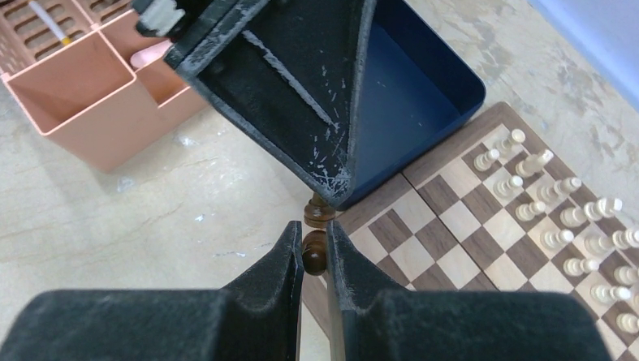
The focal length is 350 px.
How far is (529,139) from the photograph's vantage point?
1.171ft

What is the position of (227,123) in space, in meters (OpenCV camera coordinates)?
(-0.097, -0.060, 0.374)

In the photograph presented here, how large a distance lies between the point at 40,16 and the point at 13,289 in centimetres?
29.9

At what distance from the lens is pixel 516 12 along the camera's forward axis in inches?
17.45

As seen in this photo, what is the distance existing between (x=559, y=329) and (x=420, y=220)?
302 mm

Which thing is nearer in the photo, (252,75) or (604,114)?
(252,75)

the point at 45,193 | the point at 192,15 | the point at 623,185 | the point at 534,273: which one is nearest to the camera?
the point at 192,15

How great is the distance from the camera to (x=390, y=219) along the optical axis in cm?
32.3

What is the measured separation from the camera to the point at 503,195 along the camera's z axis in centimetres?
33.1

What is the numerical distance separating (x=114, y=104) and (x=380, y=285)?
0.955 ft

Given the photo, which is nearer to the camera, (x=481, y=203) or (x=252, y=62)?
(x=252, y=62)

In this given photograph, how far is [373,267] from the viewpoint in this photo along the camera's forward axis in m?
0.094

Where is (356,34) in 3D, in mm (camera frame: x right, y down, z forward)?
(13, -49, 120)

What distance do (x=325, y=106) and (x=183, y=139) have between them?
10.92 inches

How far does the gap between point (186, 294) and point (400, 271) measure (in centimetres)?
29.5

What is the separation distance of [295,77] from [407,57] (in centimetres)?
32.5

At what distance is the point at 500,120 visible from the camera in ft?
1.189

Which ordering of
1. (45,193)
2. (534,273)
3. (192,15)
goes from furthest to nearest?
(45,193)
(534,273)
(192,15)

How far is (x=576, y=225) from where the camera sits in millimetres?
324

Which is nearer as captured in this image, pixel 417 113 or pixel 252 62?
pixel 252 62

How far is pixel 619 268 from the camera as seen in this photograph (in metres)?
0.312

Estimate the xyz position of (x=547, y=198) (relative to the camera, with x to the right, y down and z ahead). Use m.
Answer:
(0.215, 0.017, 0.330)

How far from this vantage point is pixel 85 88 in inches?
12.99
